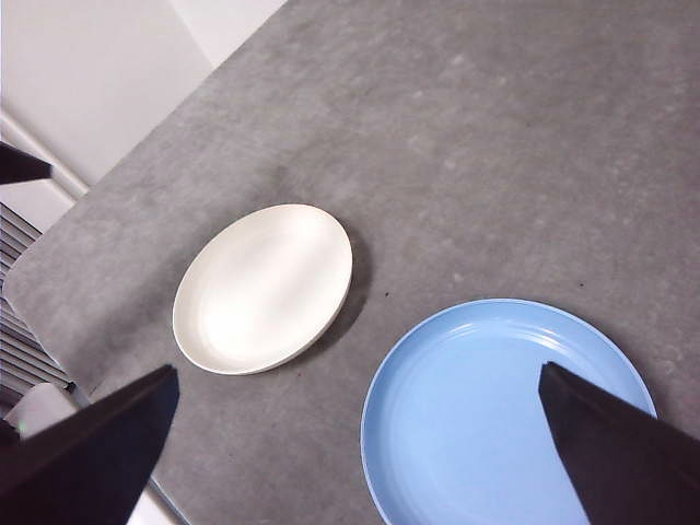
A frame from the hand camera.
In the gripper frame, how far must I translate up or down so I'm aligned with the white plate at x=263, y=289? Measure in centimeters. 14.3 down
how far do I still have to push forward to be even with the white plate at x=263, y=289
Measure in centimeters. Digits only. 36.8
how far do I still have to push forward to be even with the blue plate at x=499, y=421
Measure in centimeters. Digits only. 19.1
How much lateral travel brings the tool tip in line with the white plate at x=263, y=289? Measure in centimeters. 10.1 to the left
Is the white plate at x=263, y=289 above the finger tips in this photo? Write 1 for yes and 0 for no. 1
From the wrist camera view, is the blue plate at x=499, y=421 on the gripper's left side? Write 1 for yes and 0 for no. 0
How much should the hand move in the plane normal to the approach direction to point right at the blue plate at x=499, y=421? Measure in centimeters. 10.3 to the right, 16.9 down
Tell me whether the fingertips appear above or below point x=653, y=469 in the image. above
